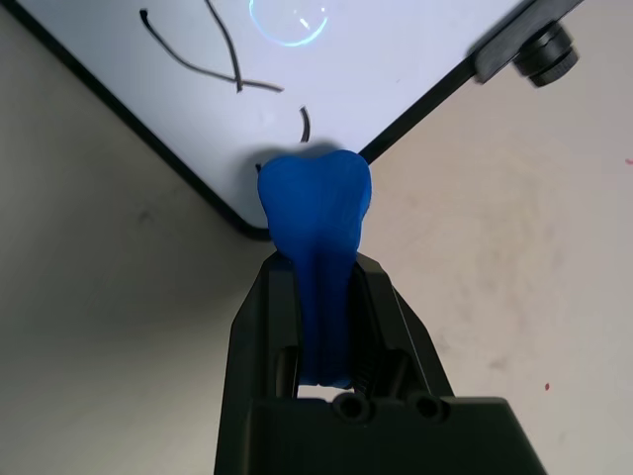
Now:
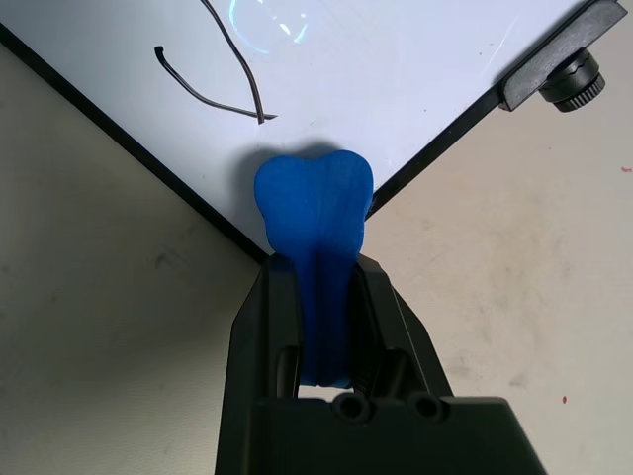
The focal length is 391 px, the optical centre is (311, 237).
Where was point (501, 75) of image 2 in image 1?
[474, 47]
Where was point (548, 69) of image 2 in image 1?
[519, 41]
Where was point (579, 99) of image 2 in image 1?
[551, 73]
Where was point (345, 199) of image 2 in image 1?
moved
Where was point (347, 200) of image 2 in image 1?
moved
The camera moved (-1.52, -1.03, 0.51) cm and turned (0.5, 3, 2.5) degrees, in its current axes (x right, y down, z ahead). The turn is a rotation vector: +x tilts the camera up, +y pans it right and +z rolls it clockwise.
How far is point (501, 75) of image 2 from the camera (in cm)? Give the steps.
Match in image 1: (474, 47)
Lens distortion: small
Without the rotation = (474, 47) rotated by (-0.5, -3, -2.5) degrees = (442, 49)
Shift in x = 442 - 501 = -59 px
Pixels from centre = 442 - 311 = 131 px
Depth = (focal length * move right - pixels from centre * move ahead) / shift = (391 * (-1.52) - 131 * 0.51) / (-59) = (-594.32 - 66.81) / (-59) = -661.13 / (-59) = 11.2 cm
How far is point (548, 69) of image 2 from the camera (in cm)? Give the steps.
Match in image 1: (519, 41)
Lens distortion: small
Without the rotation = (519, 41) rotated by (-0.5, -3, -2.5) degrees = (484, 42)
Shift in x = 484 - 548 = -64 px
Pixels from centre = 484 - 311 = 173 px
Depth = (focal length * move right - pixels from centre * move ahead) / shift = (391 * (-1.52) - 173 * 0.51) / (-64) = (-594.32 - 88.23) / (-64) = -682.55 / (-64) = 10.7 cm
